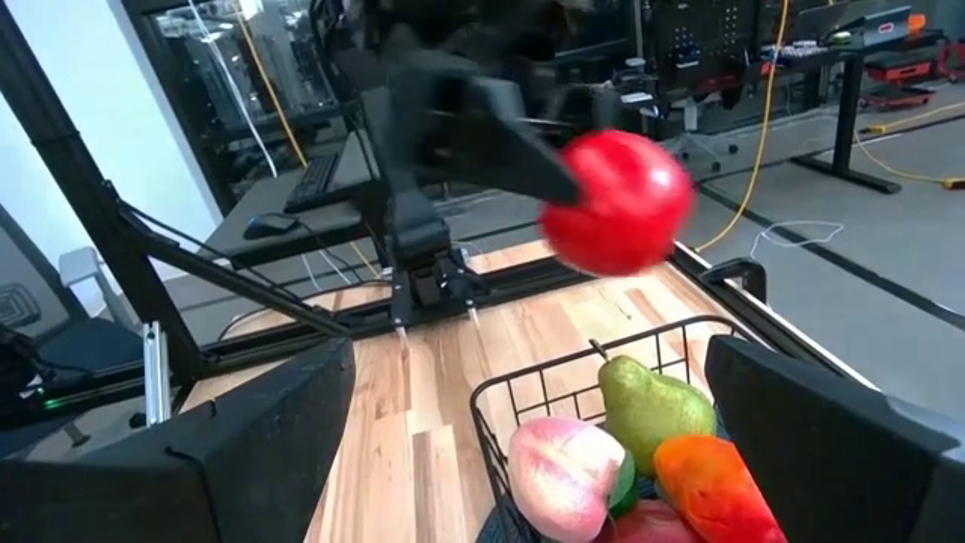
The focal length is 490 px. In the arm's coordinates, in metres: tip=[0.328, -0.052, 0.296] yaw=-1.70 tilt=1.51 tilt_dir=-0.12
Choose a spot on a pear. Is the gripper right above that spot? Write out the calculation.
Pear: at (652, 411)
Where the gripper would land: below the picture
Gap right in the picture ~ 0.071 m
Gap up in the picture ~ 0.184 m
Picture right, in the arm's axes = (cos(yaw), sin(yaw)) = (cos(-1.70), sin(-1.70)) = (-0.129, -0.992)
Picture up, in the arm's axes = (-sin(yaw), cos(yaw)) = (0.992, -0.129)
Move = gap right * picture right + gap up * picture up = 0.071 * (-0.129, -0.992) + 0.184 * (0.992, -0.129) = (0.173, -0.094) m
New position = tip + move = (0.328, -0.052) + (0.173, -0.094) = (0.501, -0.146) m
Distance to move = sqrt(0.173**2 + (-0.094)**2) = 0.197 m
Lined up (within 0.02 m)? 0.197 >= 0.02, so no
